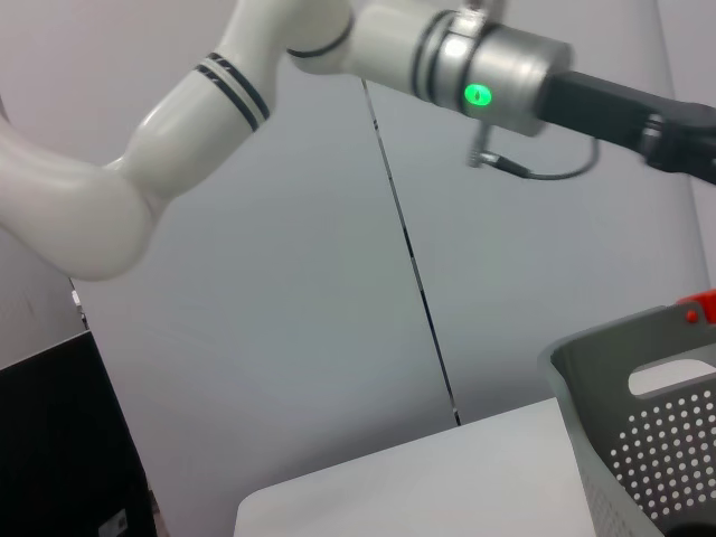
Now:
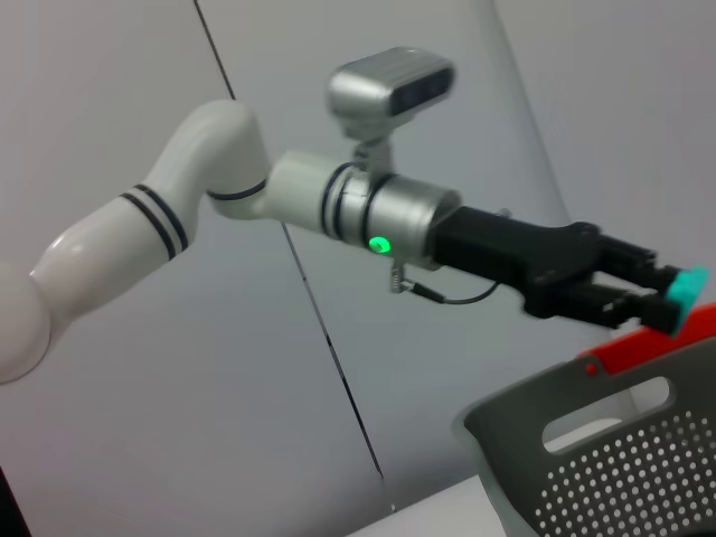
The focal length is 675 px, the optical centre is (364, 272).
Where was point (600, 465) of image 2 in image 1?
[684, 414]
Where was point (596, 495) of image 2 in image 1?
[676, 442]
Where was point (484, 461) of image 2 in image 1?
[570, 400]
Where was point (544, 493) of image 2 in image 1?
[622, 435]
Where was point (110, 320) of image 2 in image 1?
[202, 211]
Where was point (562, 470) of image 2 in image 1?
[644, 414]
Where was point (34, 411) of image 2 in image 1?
[128, 290]
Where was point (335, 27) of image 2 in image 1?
out of view
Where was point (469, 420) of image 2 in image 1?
[556, 356]
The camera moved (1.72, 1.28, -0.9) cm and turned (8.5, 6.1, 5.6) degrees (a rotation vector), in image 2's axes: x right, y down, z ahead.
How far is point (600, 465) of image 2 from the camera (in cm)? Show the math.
Same point in image 1: (684, 414)
Lens distortion: small
Corrected for the turn = (684, 414) rotated by (-8.5, -6.1, -5.6) degrees = (627, 485)
Parallax in x = 627 - 600 = 27 px
Pixels from centre = 627 - 364 = 263 px
Depth = (focal length × move right - pixels from centre × move ahead) / parallax = (675 × 1.72 - 263 × (-0.9)) / 27 = (1161 - (-236.7)) / 27 = 1397.7 / 27 = 51.8 cm
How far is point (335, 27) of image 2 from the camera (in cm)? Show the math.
Same point in image 1: out of view, so can't triangulate
Estimated depth ≈ 79.7 cm
